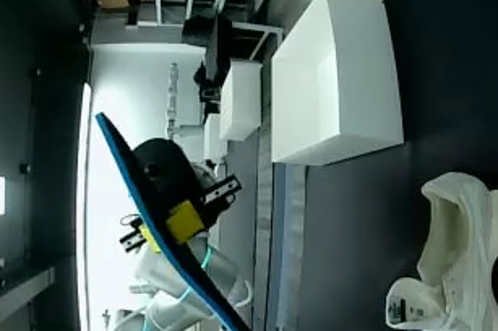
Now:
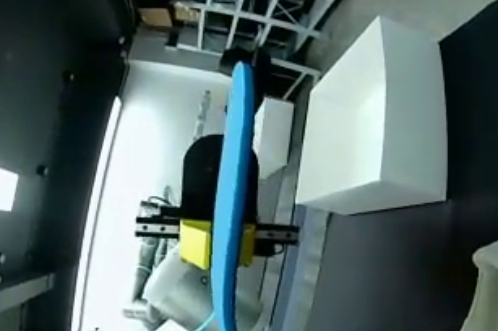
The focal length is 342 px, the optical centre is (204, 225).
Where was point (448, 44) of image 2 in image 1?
[392, 2]
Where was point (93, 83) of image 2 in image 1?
[60, 74]
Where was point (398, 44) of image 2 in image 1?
[343, 10]
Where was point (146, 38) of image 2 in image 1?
[106, 21]
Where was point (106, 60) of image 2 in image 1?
[70, 50]
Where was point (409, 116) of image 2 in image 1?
[360, 73]
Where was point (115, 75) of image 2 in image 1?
[81, 62]
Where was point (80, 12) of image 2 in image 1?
[36, 8]
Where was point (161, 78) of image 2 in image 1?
[126, 58]
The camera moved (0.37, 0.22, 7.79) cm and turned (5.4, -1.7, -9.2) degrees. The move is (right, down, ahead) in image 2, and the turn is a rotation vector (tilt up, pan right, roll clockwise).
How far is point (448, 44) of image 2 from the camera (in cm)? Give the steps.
Match in image 1: (392, 2)
Lens distortion: too large to triangulate
Estimated depth: about 43.2 cm
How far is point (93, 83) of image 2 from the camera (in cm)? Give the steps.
Match in image 1: (60, 74)
Lens distortion: too large to triangulate
Estimated depth: about 477.9 cm
